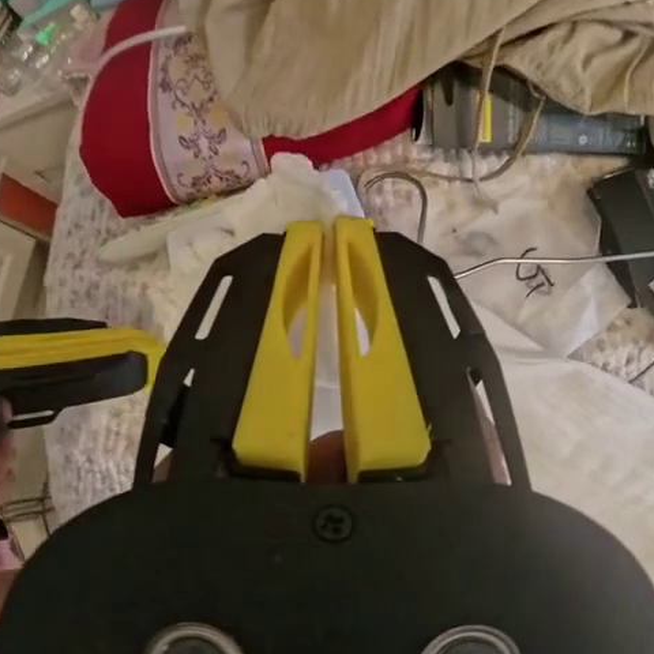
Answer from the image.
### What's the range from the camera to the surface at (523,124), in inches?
Maybe 10 inches.

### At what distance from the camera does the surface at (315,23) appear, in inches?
It's about 8 inches away.

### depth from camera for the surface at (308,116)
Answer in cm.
I'd estimate 23 centimetres.

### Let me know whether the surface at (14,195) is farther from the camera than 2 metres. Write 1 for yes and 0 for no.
0

